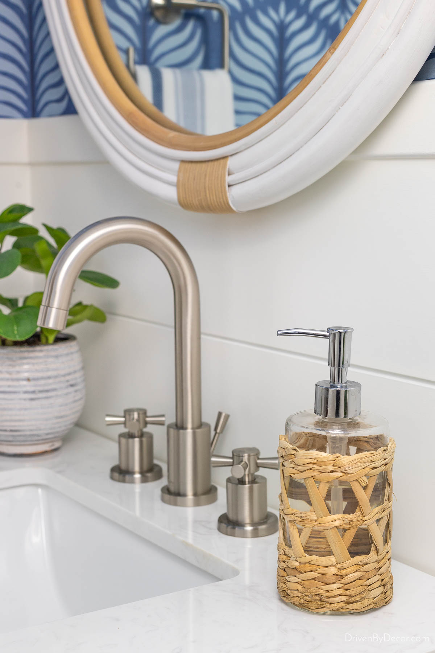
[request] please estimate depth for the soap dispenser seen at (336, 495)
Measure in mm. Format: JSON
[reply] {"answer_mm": 679}
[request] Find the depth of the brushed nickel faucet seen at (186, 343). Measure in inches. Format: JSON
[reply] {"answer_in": 34.2}
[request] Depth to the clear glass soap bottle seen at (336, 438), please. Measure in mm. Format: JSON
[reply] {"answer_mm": 688}
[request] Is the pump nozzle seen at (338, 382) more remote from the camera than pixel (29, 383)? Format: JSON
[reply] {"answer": false}
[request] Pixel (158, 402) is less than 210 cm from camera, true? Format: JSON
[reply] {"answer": true}
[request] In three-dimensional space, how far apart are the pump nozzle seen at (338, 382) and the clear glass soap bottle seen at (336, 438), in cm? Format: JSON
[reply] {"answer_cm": 3.5}
